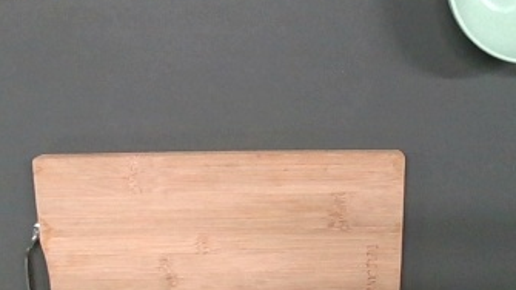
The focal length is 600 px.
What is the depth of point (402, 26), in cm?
51.4
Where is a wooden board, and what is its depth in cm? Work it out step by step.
Position in the image: (233, 275)
Edges: (50, 273), (399, 273)
Span in the image = 399 - 50 = 349 px
Real span ≈ 32.6 cm
Depth = focal length * real span / span in the image = 600 * 32.6 / 349 = 56.0 cm
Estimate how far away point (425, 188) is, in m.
0.545
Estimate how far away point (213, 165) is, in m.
0.533
